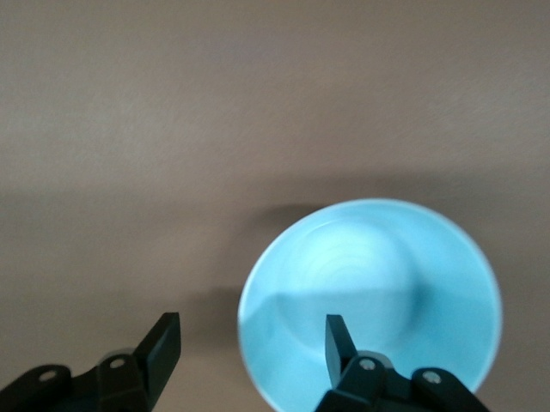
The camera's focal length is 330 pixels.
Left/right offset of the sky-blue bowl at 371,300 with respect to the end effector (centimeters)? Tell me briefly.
Taken left-right from the claw, the sky-blue bowl at 371,300 is located 6.7 centimeters right.
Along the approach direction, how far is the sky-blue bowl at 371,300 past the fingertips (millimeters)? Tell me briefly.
The approach depth from the fingertips to the sky-blue bowl at 371,300 is about 32 millimeters.
